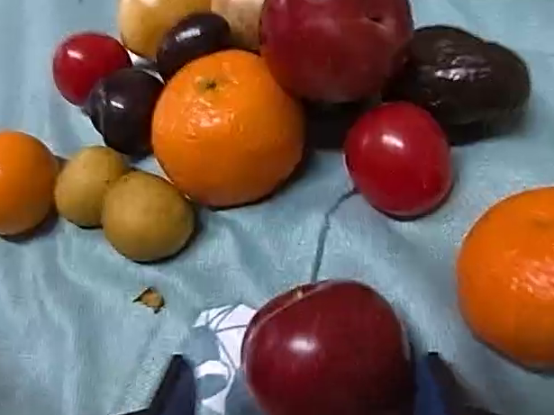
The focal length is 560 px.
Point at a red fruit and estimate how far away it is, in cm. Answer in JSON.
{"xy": [335, 31], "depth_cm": 13.0}
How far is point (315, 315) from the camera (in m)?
0.112
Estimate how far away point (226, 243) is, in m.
0.162
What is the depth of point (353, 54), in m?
0.133
